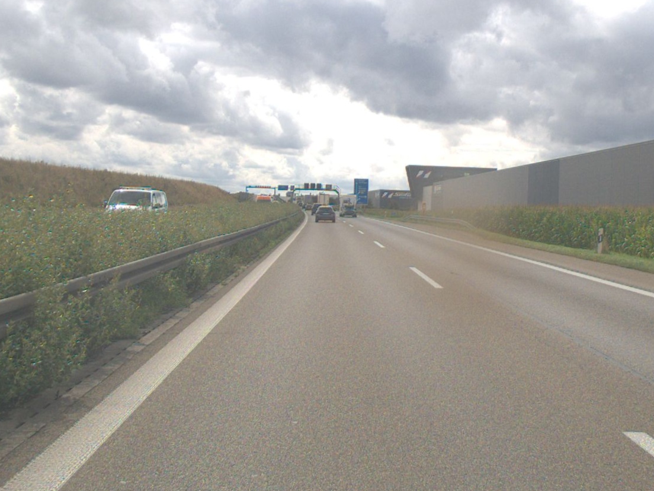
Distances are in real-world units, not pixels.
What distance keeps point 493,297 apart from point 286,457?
36.7ft

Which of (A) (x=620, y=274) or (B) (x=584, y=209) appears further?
(B) (x=584, y=209)

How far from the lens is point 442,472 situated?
219 inches

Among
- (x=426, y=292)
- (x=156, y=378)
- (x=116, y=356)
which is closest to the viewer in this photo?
(x=156, y=378)

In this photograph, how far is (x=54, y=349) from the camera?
7499 mm

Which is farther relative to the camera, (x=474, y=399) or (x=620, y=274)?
(x=620, y=274)

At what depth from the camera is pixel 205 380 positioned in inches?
340

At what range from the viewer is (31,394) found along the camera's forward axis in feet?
23.5

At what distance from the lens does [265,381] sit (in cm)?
859

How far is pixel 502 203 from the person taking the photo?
69.7m

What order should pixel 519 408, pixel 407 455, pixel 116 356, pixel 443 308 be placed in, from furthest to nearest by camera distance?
pixel 443 308 → pixel 116 356 → pixel 519 408 → pixel 407 455

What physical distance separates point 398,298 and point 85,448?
10.4m

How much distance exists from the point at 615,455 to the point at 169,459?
9.02 ft

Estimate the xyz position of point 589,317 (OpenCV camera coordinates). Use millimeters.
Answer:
(3795, 990, 13763)

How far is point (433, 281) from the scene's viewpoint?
20001 millimetres

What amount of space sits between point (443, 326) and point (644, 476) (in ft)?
22.1

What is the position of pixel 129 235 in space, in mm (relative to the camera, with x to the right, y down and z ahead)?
(-2870, -151, 14008)

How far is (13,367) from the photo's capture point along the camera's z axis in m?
7.12

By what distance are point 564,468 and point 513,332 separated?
639 centimetres

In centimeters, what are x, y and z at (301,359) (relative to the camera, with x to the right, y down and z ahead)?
(-25, 110, 981)

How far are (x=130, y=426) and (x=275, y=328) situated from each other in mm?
5186

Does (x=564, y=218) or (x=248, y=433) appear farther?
(x=564, y=218)

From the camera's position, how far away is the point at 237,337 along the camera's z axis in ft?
37.4
